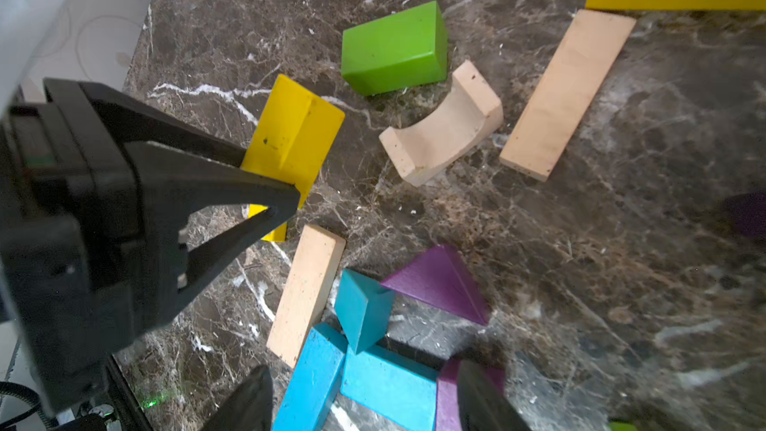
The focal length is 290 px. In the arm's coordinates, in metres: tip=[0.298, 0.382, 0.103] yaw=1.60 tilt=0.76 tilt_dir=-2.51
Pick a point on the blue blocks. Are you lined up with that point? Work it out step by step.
Blue blocks: at (388, 387)
Spot straight below the gripper: (437, 324)
Offset right in the image: about -0.025 m
Offset up in the image: about -0.033 m
Image right, in the arm's axes = (cos(yaw), sin(yaw)) = (cos(1.60), sin(1.60)) = (-0.029, 1.000)
Image up, in the arm's axes = (-sin(yaw), cos(yaw)) = (-1.000, -0.029)
Move = offset right * image right + offset up * image up = -0.025 * (-0.029, 1.000) + (-0.033) * (-1.000, -0.029) = (0.034, -0.024) m
Target = tip + move = (0.298, 0.382) + (0.034, -0.024) = (0.332, 0.358) m
Length of the move = sqrt(0.034^2 + (-0.024)^2) = 0.042 m
Lined up (within 0.02 m)? 0.042 >= 0.02, so no
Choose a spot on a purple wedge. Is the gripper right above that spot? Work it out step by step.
Purple wedge: at (441, 283)
Spot straight below the gripper: (437, 324)
Offset right in the image: about 0.011 m
Offset up in the image: about 0.025 m
Image right, in the arm's axes = (cos(yaw), sin(yaw)) = (cos(1.60), sin(1.60)) = (-0.029, 1.000)
Image up, in the arm's axes = (-sin(yaw), cos(yaw)) = (-1.000, -0.029)
Move = offset right * image right + offset up * image up = 0.011 * (-0.029, 1.000) + 0.025 * (-1.000, -0.029) = (-0.025, 0.010) m
Target = tip + move = (0.298, 0.382) + (-0.025, 0.010) = (0.273, 0.392) m
Length of the move = sqrt((-0.025)^2 + 0.010^2) = 0.027 m
Lined up (within 0.02 m)? 0.027 >= 0.02, so no
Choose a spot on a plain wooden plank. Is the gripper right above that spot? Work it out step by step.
Plain wooden plank: at (568, 92)
Spot straight below the gripper: (437, 324)
Offset right in the image: about 0.071 m
Offset up in the image: about 0.110 m
Image right, in the arm's axes = (cos(yaw), sin(yaw)) = (cos(1.60), sin(1.60)) = (-0.029, 1.000)
Image up, in the arm's axes = (-sin(yaw), cos(yaw)) = (-1.000, -0.029)
Move = offset right * image right + offset up * image up = 0.071 * (-0.029, 1.000) + 0.110 * (-1.000, -0.029) = (-0.112, 0.068) m
Target = tip + move = (0.298, 0.382) + (-0.112, 0.068) = (0.186, 0.450) m
Length of the move = sqrt((-0.112)^2 + 0.068^2) = 0.131 m
Lined up (within 0.02 m)? 0.131 >= 0.02, so no
